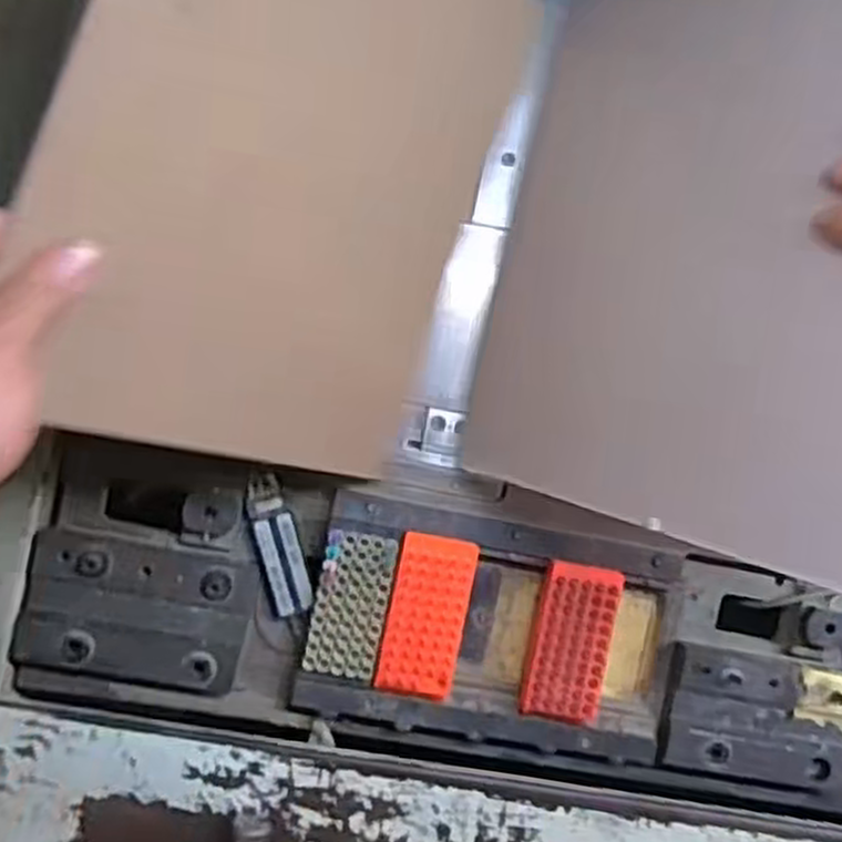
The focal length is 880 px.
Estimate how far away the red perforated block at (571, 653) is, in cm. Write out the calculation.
Endpoints: (587, 565), (554, 721)
Real span: about 11.8 cm
Apparent span = sqrt((587 - 554)^2 + (721 - 565)^2) = 159 px
Distance = focal length * real span / apparent span = 880 * 11.8 / 159 = 65.3 cm
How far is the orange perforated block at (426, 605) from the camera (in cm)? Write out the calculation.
Endpoints: (443, 537), (408, 697)
Real span: about 11.8 cm
Apparent span = sqrt((443 - 408)^2 + (697 - 537)^2) = 164 px
Distance = focal length * real span / apparent span = 880 * 11.8 / 164 = 63.3 cm
